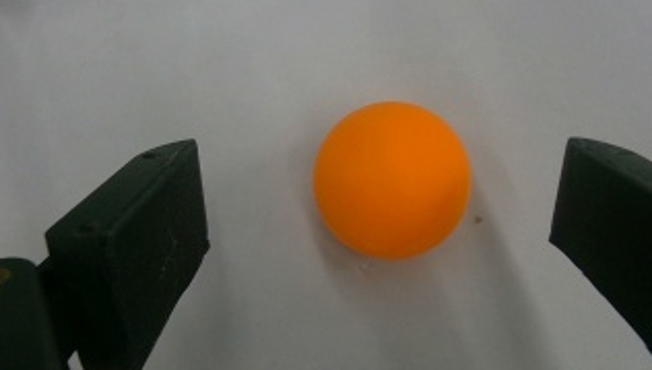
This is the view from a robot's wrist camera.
Guess how far the surface at [267, 319] is from the lens. 13.1 cm
So how far away from us is the surface at [438, 96] in this picture? 14.1 cm
Find the distance between the surface at [362, 56] and the camera. 14.5 cm
